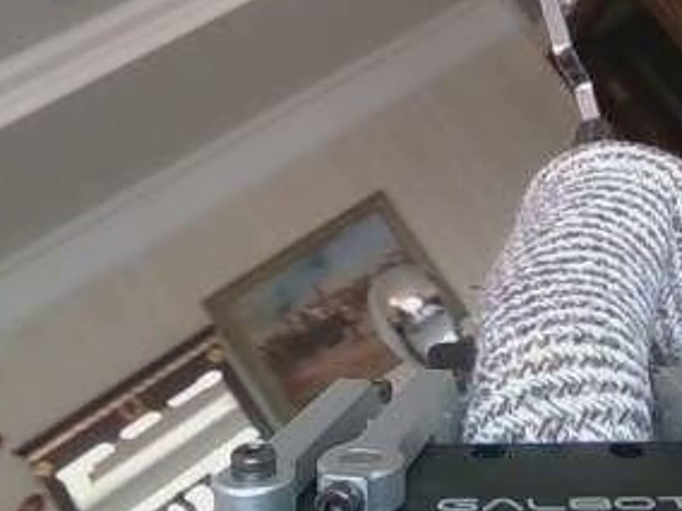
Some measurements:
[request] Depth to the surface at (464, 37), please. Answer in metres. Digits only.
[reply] 4.06
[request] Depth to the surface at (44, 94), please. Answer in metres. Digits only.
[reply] 2.80
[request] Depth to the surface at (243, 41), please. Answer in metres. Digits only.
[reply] 3.19
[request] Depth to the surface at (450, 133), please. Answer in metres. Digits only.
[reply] 3.95
